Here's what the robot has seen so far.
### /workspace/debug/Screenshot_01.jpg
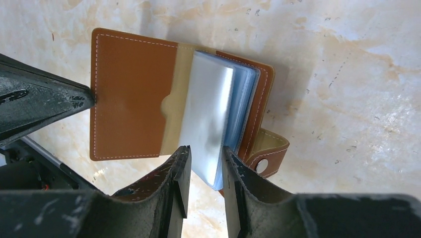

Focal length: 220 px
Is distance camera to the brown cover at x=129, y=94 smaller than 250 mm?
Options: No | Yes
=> Yes
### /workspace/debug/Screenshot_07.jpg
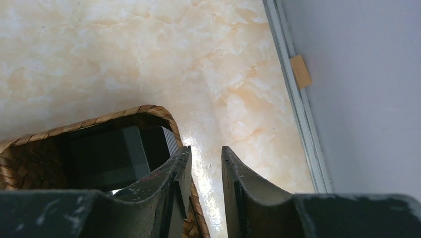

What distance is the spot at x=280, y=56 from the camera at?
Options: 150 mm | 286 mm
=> 286 mm
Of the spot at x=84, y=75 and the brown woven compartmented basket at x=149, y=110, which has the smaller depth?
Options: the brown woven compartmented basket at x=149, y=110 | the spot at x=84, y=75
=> the brown woven compartmented basket at x=149, y=110
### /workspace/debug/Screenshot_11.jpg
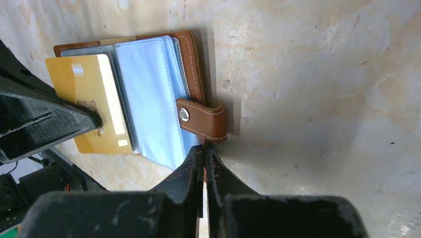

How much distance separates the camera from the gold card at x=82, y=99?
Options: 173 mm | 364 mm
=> 173 mm
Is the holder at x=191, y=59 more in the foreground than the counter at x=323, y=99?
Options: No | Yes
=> No
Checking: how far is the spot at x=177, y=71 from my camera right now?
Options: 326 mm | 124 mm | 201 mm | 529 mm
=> 124 mm
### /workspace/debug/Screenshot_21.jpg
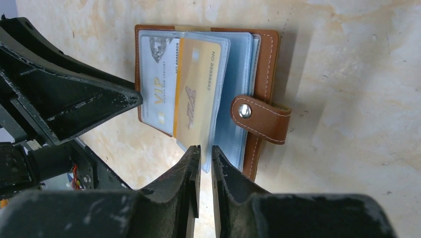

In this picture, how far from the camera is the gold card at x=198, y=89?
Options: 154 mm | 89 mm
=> 154 mm
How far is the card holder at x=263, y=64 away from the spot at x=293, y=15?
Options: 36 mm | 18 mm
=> 36 mm
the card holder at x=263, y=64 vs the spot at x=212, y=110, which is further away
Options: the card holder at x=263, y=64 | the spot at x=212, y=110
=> the spot at x=212, y=110
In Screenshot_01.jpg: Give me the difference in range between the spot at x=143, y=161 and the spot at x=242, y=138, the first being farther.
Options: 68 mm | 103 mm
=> 103 mm
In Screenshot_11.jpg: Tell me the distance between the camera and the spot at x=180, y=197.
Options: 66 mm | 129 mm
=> 66 mm
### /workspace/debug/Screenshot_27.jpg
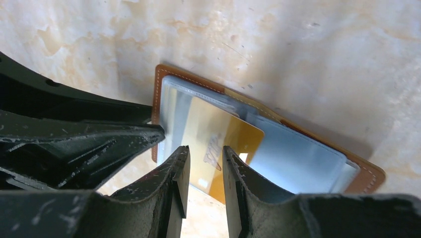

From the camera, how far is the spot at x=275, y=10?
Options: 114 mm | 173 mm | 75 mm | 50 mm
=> 114 mm
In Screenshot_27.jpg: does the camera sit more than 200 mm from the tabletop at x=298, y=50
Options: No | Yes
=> No
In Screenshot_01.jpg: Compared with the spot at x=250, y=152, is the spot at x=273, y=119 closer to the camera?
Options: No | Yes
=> No
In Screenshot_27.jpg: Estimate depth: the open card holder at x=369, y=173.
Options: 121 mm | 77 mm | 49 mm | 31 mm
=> 121 mm
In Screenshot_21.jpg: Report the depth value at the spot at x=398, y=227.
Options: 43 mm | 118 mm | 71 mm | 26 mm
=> 118 mm
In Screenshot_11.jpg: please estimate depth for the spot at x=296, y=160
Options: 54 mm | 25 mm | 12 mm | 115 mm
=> 115 mm
